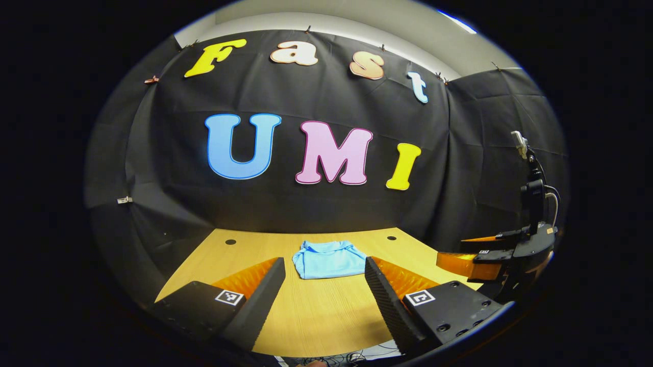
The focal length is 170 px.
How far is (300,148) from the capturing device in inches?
26.46

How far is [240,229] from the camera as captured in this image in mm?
708

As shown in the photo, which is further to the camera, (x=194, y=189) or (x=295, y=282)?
(x=194, y=189)

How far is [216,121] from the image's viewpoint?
514 mm

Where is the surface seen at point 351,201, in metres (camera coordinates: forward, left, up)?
(0.822, -0.111, -0.079)

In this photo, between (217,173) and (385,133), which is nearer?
(217,173)

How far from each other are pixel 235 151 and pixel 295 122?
0.935ft

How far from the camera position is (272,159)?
2.127ft

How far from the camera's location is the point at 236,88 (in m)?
0.51

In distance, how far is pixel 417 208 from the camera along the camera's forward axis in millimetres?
957

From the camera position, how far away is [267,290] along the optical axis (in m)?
0.09

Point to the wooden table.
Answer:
[316, 315]

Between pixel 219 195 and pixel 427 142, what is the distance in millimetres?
1164

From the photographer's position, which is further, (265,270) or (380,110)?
(380,110)

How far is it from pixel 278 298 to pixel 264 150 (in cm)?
60.5

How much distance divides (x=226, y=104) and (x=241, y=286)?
0.75 metres

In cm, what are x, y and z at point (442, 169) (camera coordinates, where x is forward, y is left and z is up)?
(87.6, -72.1, 13.0)

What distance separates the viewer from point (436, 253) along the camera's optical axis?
2.012ft
